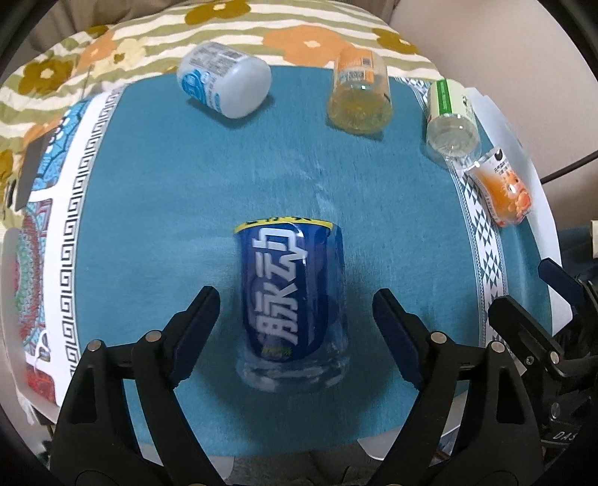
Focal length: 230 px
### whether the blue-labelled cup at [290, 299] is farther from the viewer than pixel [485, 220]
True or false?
False

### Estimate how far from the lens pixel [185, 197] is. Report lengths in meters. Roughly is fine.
~0.17 m

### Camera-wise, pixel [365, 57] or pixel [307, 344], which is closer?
Pixel [307, 344]

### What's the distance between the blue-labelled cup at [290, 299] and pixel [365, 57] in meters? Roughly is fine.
~0.22 m

